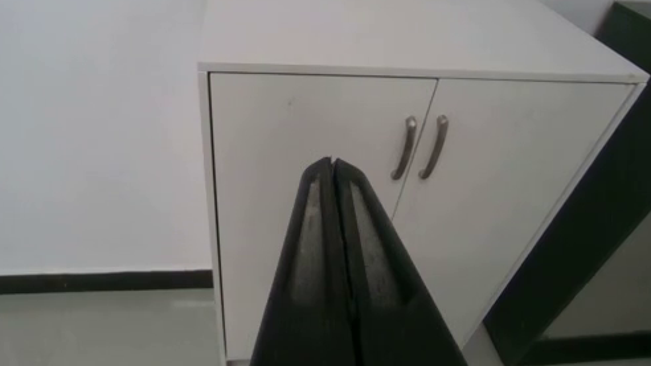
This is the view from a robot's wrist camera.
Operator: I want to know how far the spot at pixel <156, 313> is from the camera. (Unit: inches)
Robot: It's about 38.3 in away.
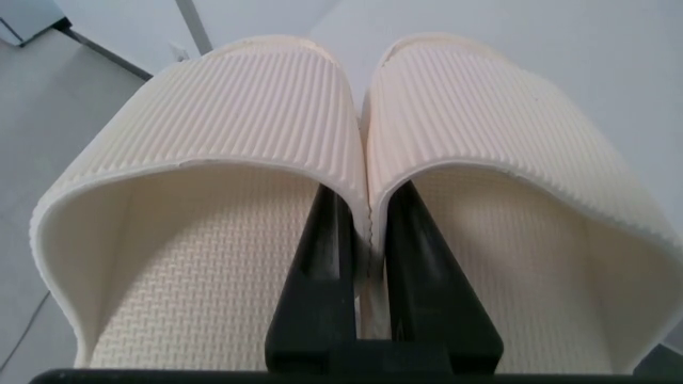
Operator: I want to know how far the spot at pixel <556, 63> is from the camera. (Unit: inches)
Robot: It's about 14.0 in away.
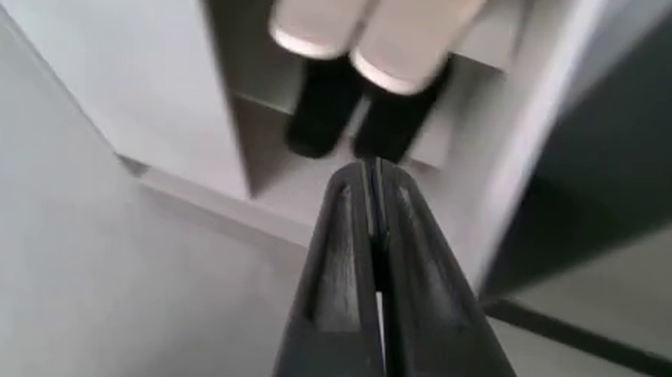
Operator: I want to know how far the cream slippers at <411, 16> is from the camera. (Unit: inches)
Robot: It's about 18.0 in away.
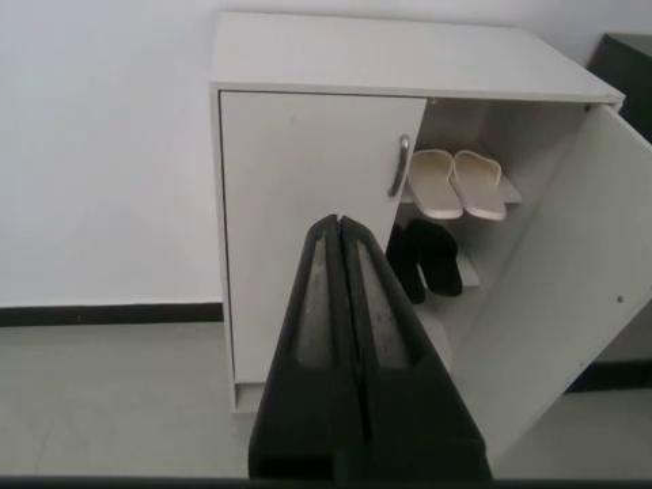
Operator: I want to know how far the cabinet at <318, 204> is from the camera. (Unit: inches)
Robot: It's about 22.9 in away.
